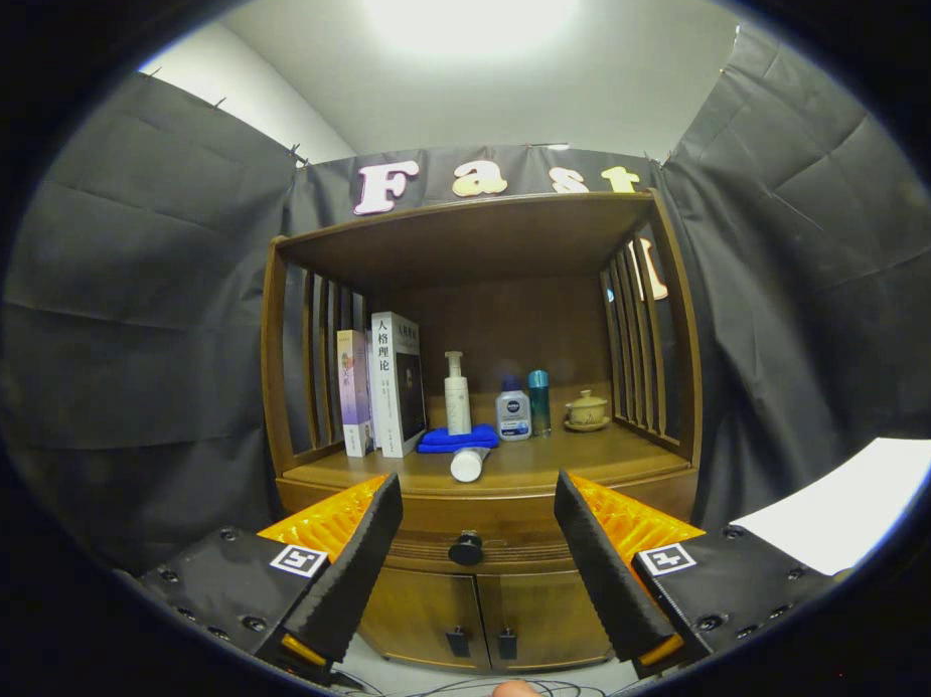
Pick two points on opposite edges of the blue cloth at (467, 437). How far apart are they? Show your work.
Actual span ≈ 13.1 cm
Endpoints: (419, 442), (497, 435)
Span in the image = √((497 - 419)² + (442 - 435)²) = 78 px
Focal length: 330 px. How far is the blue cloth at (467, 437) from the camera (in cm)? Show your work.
Depth = focal length × actual span / span in the image = 330 × 13.1 / 78 = 55.4 cm
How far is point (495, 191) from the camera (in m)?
1.234
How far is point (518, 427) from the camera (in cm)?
56.6
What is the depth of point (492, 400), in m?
0.680
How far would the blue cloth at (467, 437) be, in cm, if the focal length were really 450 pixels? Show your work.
Depth = focal length × actual span / span in the image = 450 × 13.1 / 78 = 75.6 cm
